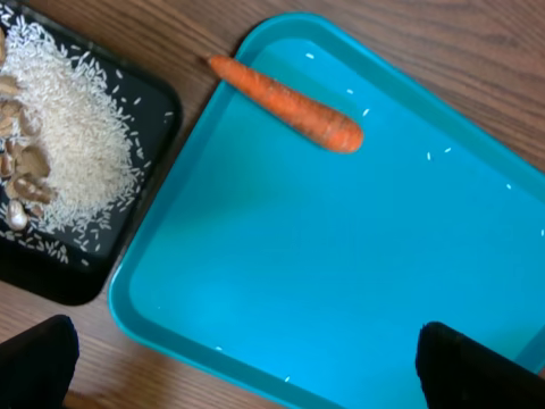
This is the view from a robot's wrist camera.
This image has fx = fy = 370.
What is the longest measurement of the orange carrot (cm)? I'd put the orange carrot at 12.2cm.
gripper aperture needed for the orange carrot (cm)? I'd put it at 2.2cm.
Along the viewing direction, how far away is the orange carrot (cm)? 27.0cm or so.
